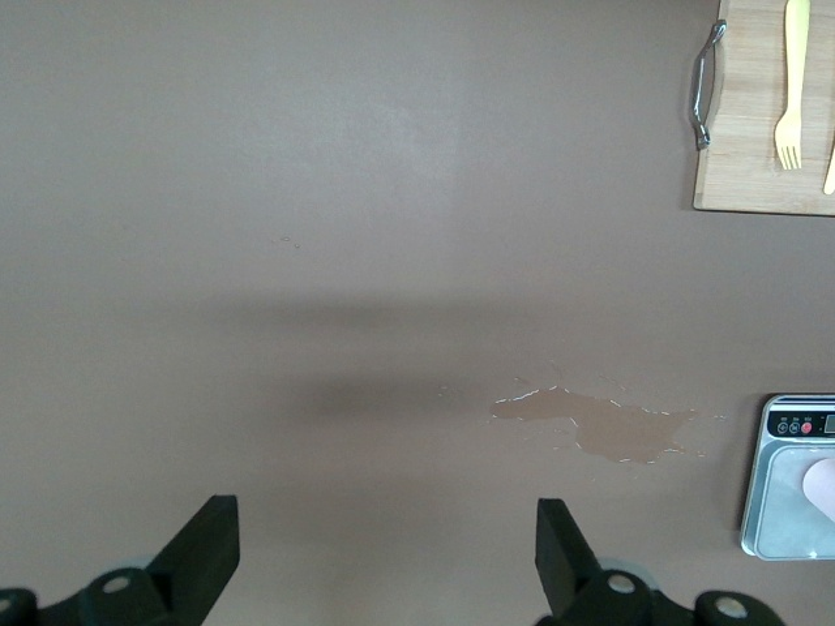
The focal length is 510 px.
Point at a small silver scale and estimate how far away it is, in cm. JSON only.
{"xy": [789, 507], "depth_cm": 57.4}
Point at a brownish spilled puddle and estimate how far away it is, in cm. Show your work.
Position in the image: (619, 433)
Opposite edges: (586, 452), (595, 398)
Apparent size = √((595 − 586)² + (452 − 398)²) = 55 px
Real size ≈ 6.5 cm
Distance = focal length × real size ÷ apparent size = 510 × 6.5 ÷ 55 = 60.3 cm
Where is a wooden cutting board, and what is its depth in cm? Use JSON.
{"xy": [740, 176], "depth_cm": 51.7}
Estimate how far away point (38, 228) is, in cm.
47.5
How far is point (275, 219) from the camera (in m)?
0.493
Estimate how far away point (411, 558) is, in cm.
58.4
